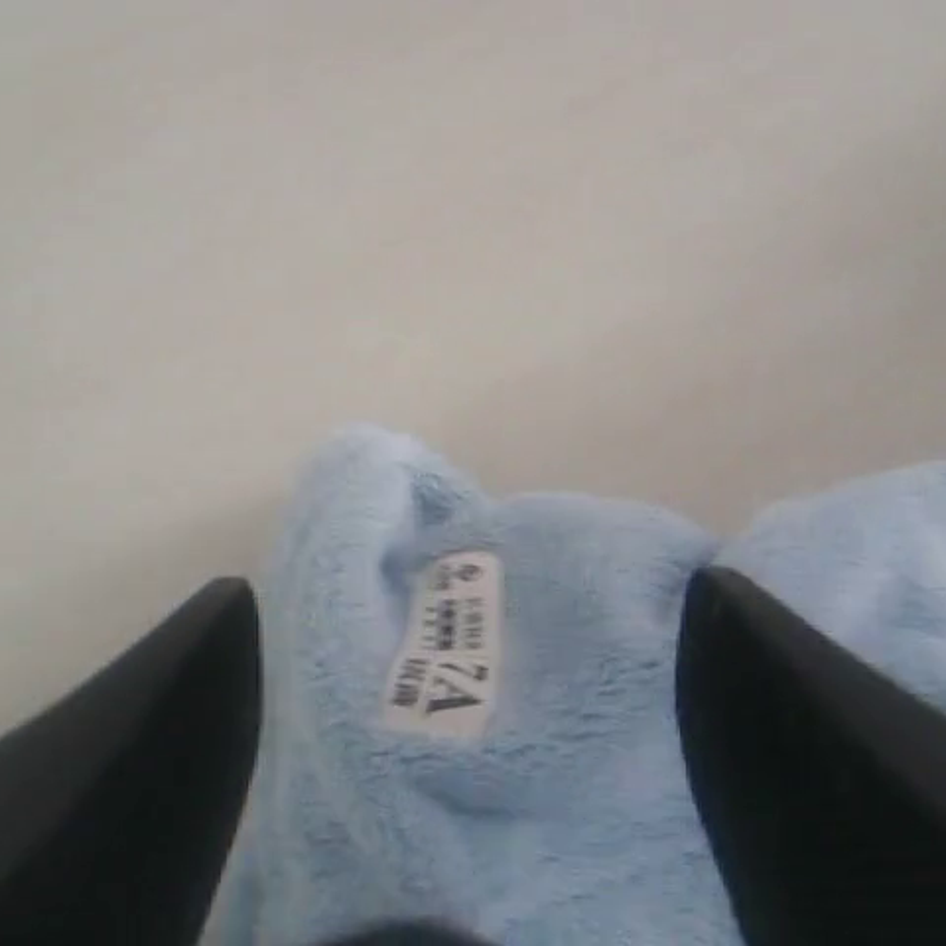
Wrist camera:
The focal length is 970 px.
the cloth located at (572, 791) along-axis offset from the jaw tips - 43 mm.
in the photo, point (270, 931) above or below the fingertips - Below.
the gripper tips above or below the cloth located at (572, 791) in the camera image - Above.
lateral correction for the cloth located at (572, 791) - Right 17 mm.
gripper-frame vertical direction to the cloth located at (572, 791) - Down.
